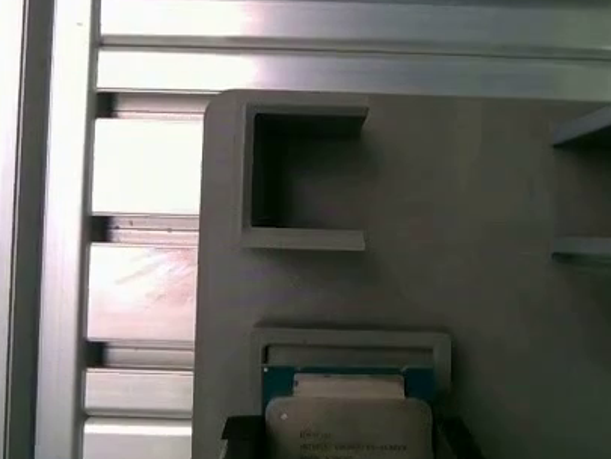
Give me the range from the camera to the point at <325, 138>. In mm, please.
184mm

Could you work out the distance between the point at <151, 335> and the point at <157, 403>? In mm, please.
22mm

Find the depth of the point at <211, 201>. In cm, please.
18.6cm

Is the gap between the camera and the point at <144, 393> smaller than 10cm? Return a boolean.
false

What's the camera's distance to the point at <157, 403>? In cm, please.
19.3cm

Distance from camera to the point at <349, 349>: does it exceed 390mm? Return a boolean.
false

